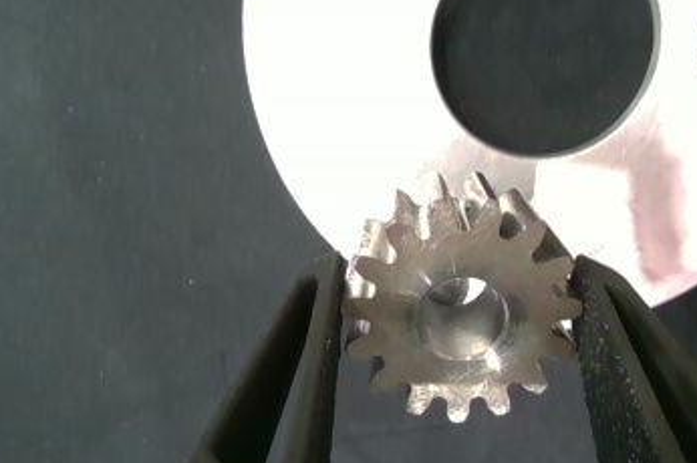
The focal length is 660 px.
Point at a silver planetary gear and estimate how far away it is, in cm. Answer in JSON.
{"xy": [462, 306], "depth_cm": 11.8}
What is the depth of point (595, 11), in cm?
14.8
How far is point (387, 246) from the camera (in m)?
0.113
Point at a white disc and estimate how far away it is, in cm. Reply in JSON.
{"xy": [663, 198], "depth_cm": 15.6}
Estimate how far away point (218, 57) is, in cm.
16.0
